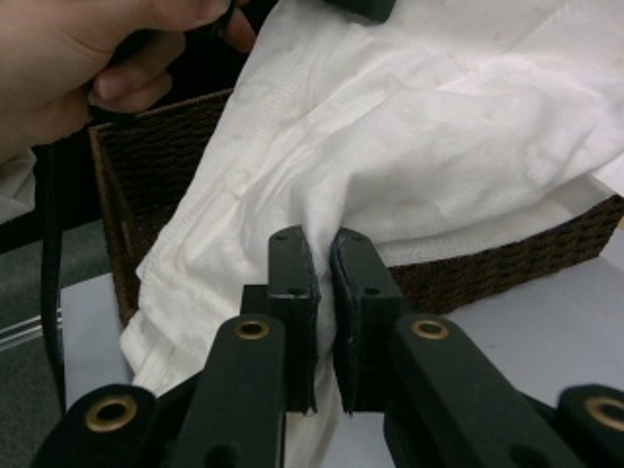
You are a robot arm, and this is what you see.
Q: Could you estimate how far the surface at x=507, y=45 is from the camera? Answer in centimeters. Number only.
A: 16.7
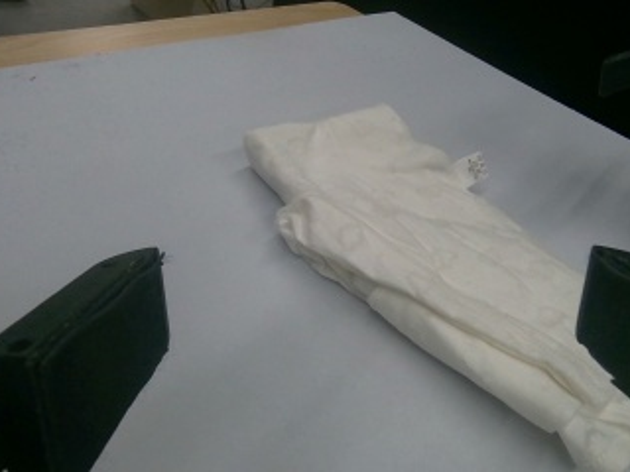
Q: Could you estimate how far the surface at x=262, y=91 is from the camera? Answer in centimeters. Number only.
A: 36.6
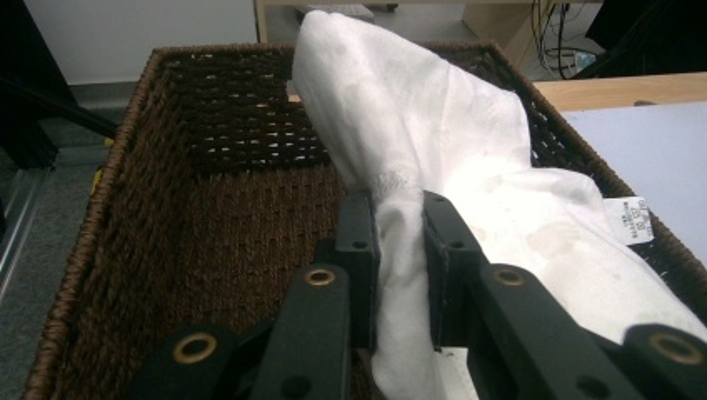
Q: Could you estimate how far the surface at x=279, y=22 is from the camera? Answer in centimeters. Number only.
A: 178.0
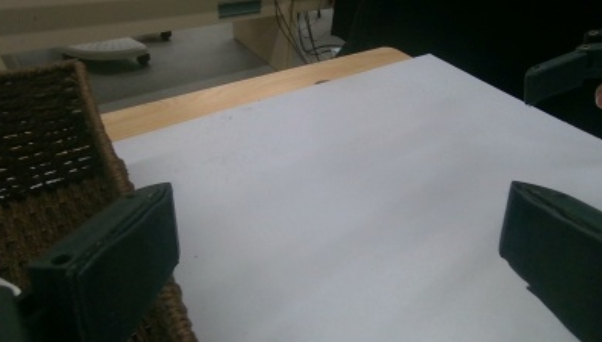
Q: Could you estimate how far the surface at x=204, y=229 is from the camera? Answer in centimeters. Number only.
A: 30.8
